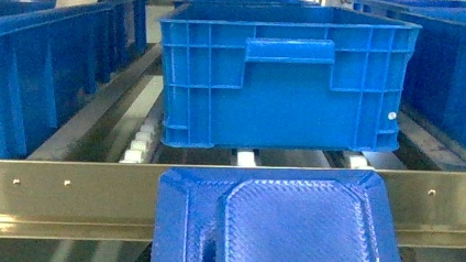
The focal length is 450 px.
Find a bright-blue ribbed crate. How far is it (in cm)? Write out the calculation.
Pixel: (266, 75)
Edge pixels: (164, 72), (402, 76)
Apparent size = sqrt((402 - 164)^2 + (76 - 72)^2) = 238 px
True size: about 29.8 cm
Distance from the camera = focal length * true size / apparent size = 450 * 29.8 / 238 = 56.3 cm
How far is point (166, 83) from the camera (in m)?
0.565
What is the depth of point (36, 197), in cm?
51.0
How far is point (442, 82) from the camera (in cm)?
70.2
